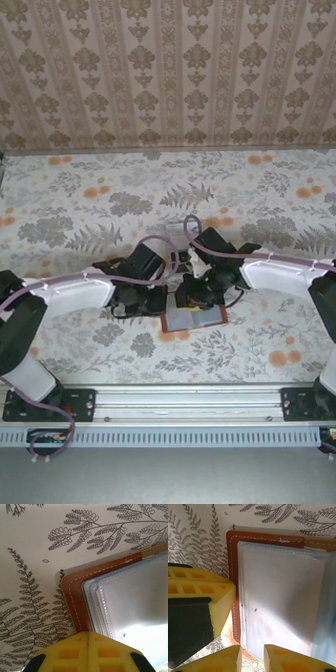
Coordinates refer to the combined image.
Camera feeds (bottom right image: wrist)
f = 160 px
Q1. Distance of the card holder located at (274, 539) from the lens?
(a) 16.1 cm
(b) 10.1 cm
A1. b

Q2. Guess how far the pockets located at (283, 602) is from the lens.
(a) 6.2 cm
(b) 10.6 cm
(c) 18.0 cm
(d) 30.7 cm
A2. b

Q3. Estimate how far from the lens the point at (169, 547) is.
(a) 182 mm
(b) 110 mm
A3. a

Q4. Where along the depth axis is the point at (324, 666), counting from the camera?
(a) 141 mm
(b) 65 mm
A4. b

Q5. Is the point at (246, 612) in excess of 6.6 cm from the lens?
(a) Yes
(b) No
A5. a

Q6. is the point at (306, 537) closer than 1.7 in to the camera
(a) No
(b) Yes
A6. a

